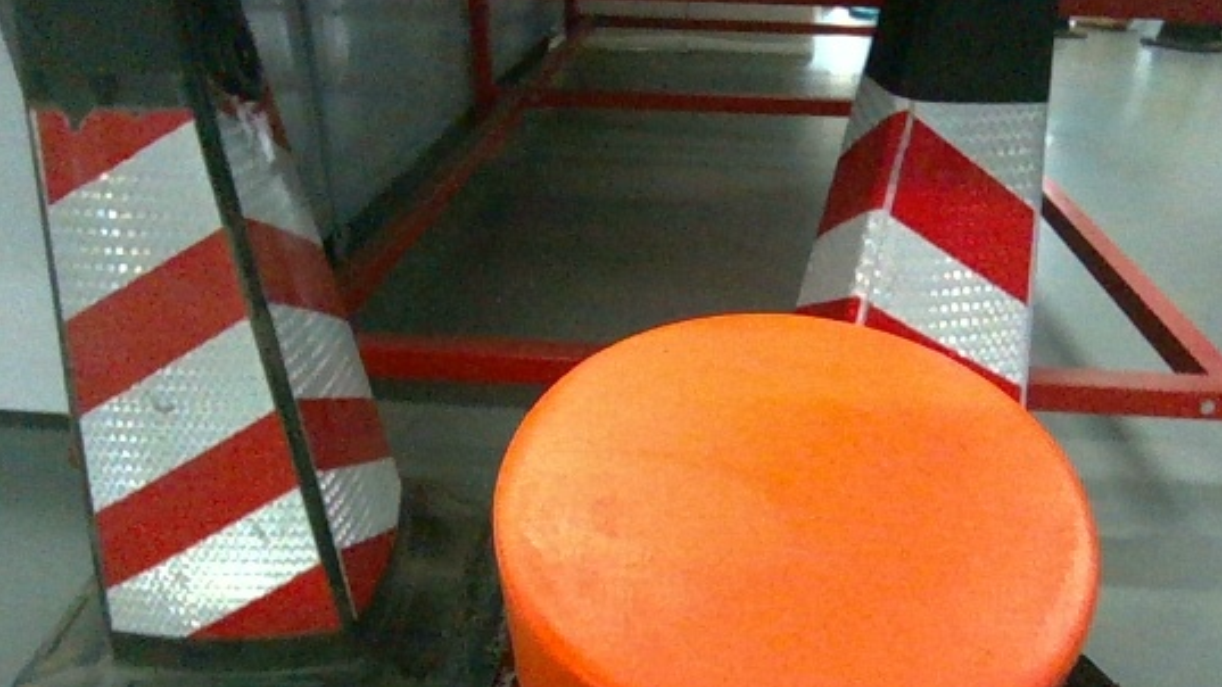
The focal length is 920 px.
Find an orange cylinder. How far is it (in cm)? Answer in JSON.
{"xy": [799, 553], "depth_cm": 6.3}
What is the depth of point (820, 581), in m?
0.062
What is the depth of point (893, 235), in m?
0.619
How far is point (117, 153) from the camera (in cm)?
55.1
